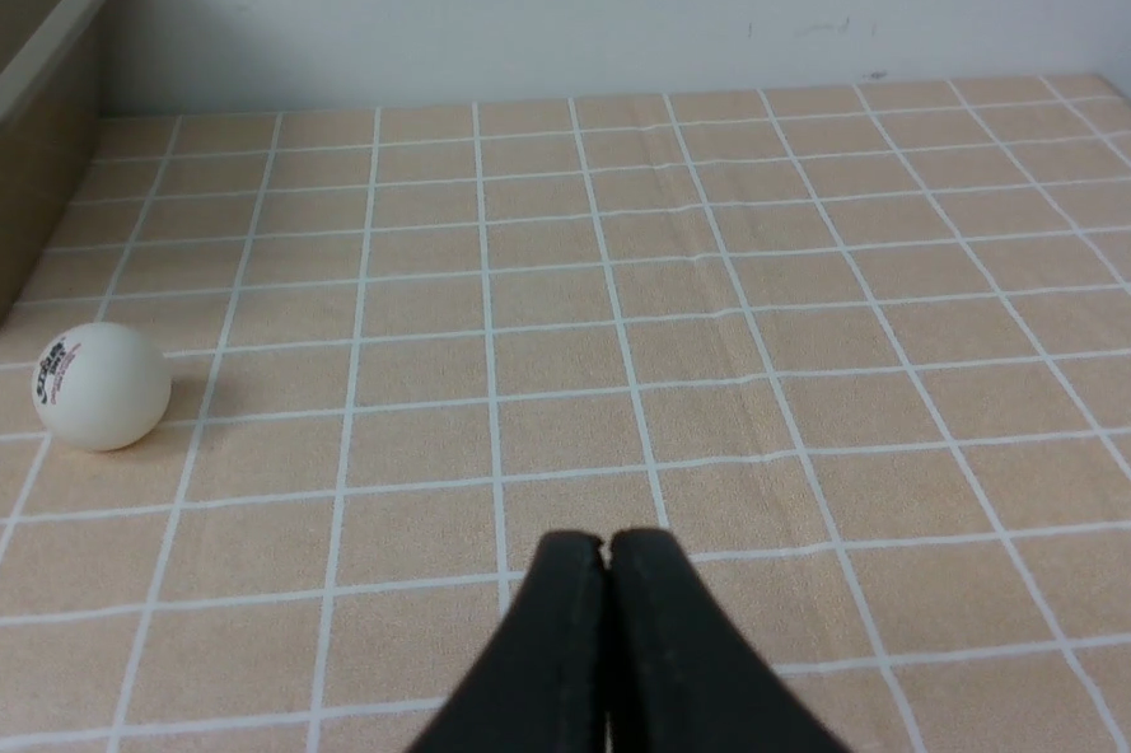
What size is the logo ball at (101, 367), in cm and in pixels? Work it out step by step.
Real span ≈ 4.0 cm
Edges: (101, 322), (101, 450)
Apparent span = 450 - 322 = 128 px
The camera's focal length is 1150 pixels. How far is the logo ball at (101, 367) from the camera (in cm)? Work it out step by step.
Distance = focal length × real span / apparent span = 1150 × 4.0 / 128 = 35.9 cm
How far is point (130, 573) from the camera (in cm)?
32.7
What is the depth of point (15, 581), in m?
0.33
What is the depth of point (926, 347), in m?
0.40
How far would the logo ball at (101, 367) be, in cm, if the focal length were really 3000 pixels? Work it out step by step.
Distance = focal length × real span / apparent span = 3000 × 4.0 / 128 = 93.8 cm
